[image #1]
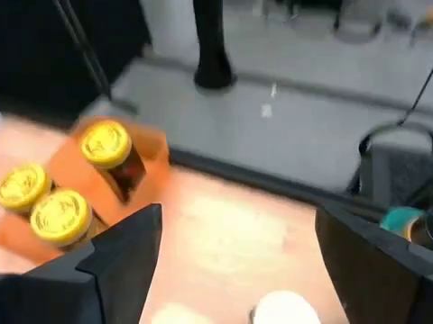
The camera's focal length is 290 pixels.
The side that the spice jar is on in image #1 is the left.
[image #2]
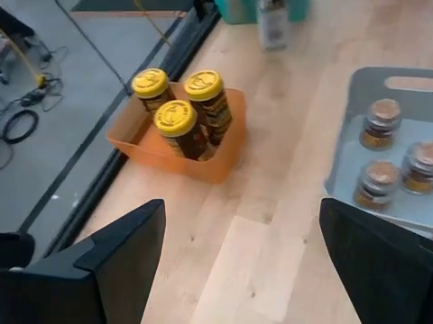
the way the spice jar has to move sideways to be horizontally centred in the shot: left.
